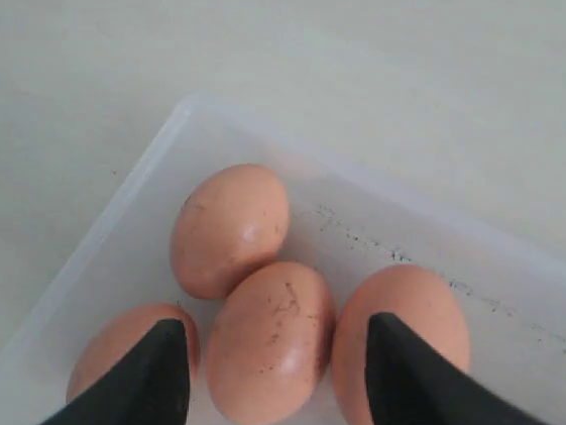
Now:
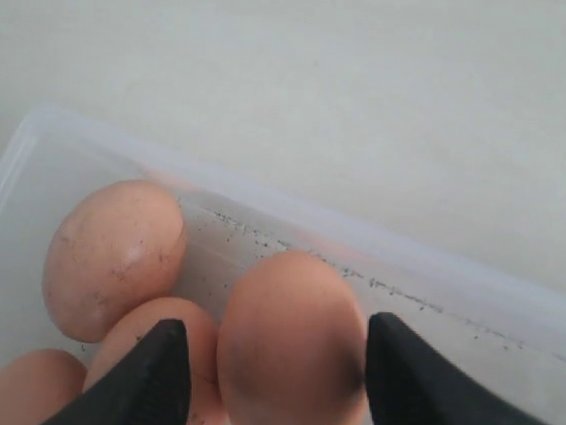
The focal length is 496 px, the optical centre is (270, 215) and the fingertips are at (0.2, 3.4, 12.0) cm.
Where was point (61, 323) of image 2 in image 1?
[184, 280]
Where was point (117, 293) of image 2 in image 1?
[237, 259]
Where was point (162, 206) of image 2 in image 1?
[280, 190]
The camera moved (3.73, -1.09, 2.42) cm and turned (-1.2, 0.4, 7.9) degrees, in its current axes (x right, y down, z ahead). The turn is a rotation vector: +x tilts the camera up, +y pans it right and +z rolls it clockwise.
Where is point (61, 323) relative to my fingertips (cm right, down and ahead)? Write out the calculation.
Same point in image 1: (184, 280)
Lens distortion: small
With the camera's turn undone = (184, 280) rotated by (1.2, -0.4, -7.9) degrees = (190, 281)
Disparity in x = 190 - 61 = 129 px
Pixels from centre = 190 - 270 = -80 px
Depth = (focal length * move right - pixels from centre * move ahead) / disparity = (496 * 3.73 - (-80) * 2.42) / 129 = (1850.08 - (-193.6)) / 129 = 2043.68 / 129 = 15.8 cm
Right of the camera = (x - centre x) * depth / focal length = (61 - 270) * 15.8 / 496 = -6.7 cm
Down from the camera = (y - centre y) * depth / focal length = (323 - 215) * 15.8 / 496 = 3.4 cm
From the fingertips = (right, down, depth) - fingertips = (-6.7, 3.4, 15.8) - (0.2, 3.4, 12.0) = (-6.9, 0.0, 3.8) cm
Would closing now pinch that exact spot? no
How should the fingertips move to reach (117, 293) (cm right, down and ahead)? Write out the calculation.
Same point in image 1: (237, 259)
Lens distortion: small
With the camera's turn undone = (237, 259) rotated by (1.2, -0.4, -7.9) degrees = (239, 253)
Disparity in x = 239 - 117 = 122 px
Pixels from centre = 239 - 270 = -31 px
Depth = (focal length * move right - pixels from centre * move ahead) / disparity = (496 * 3.73 - (-31) * 2.42) / 122 = (1850.08 - (-75.02)) / 122 = 1925.1 / 122 = 15.8 cm
Right of the camera = (x - centre x) * depth / focal length = (117 - 270) * 15.8 / 496 = -4.9 cm
Down from the camera = (y - centre y) * depth / focal length = (293 - 215) * 15.8 / 496 = 2.5 cm
From the fingertips = (right, down, depth) - fingertips = (-4.9, 2.5, 15.8) - (0.2, 3.4, 12.0) = (-5.1, -0.9, 3.8) cm
Would closing now pinch that exact spot? no
